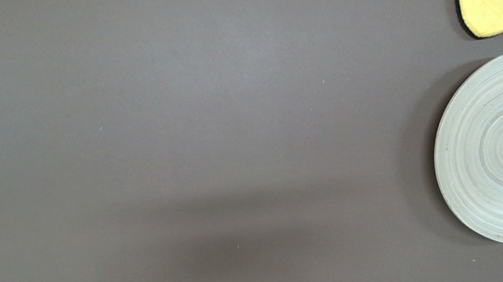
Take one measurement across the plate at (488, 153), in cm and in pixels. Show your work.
Physical span ≈ 26.4 cm
Opposite edges: (488, 62), (488, 237)
Span in the image = 237 − 62 = 175 px
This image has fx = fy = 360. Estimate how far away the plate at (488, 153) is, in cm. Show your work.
Depth = focal length × physical span / span in the image = 360 × 26.4 / 175 = 54.3 cm
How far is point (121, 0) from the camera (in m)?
0.516
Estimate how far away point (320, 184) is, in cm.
56.3
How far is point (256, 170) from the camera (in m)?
0.557
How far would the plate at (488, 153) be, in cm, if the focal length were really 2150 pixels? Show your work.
Depth = focal length × physical span / span in the image = 2150 × 26.4 / 175 = 324.3 cm
